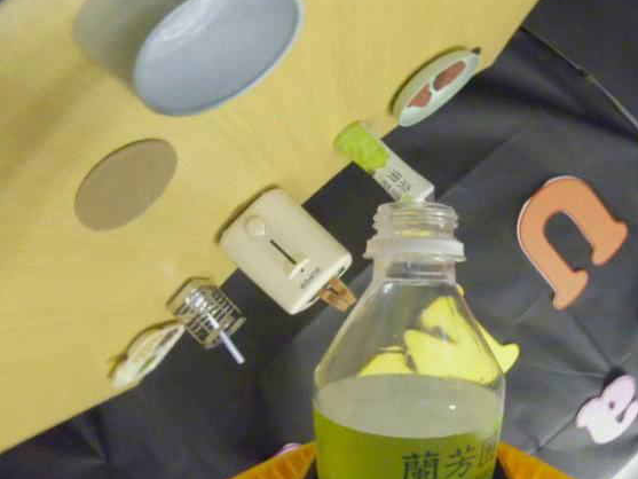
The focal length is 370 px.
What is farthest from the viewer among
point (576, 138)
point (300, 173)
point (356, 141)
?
point (576, 138)

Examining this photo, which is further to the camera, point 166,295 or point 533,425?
point 533,425

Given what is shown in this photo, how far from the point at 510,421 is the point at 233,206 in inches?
34.98

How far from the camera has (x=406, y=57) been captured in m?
0.515

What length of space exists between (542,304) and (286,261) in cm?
65.6

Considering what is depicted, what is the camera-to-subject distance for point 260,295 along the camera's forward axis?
0.816 meters

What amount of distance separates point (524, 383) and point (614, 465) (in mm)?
610

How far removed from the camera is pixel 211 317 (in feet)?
2.075

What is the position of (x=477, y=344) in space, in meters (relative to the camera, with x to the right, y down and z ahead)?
(0.044, 0.034, 0.093)

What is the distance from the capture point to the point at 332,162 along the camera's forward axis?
68.9cm

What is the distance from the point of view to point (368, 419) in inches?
3.28

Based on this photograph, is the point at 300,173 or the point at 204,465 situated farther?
the point at 204,465

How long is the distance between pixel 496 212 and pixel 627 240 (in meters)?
0.413

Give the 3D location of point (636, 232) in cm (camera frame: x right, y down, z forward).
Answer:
(84.2, -6.5, 73.2)

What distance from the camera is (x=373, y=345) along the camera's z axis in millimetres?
96

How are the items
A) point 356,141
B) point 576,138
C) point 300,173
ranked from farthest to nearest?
point 576,138, point 300,173, point 356,141

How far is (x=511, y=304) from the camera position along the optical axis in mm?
775

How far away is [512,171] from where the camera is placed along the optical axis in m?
0.771

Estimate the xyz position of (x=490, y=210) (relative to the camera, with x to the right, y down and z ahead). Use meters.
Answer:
(0.384, -0.087, 0.778)

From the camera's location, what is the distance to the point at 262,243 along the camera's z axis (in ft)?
1.649

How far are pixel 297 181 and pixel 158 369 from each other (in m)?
0.622

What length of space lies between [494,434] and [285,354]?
2.530 ft

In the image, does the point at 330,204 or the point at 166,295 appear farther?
the point at 330,204
